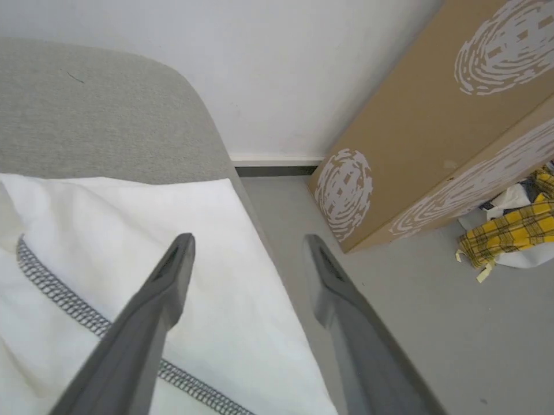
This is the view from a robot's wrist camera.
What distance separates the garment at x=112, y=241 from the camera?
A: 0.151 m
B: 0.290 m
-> A
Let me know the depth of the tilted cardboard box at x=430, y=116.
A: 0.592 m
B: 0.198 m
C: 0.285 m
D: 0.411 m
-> A
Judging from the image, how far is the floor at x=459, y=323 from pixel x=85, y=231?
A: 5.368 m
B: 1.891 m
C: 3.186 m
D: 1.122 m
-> D
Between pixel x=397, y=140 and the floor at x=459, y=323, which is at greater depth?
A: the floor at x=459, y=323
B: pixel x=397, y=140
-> A
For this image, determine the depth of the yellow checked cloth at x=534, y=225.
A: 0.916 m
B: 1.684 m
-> A
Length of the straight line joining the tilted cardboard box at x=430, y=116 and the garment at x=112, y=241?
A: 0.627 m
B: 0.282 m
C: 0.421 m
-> A
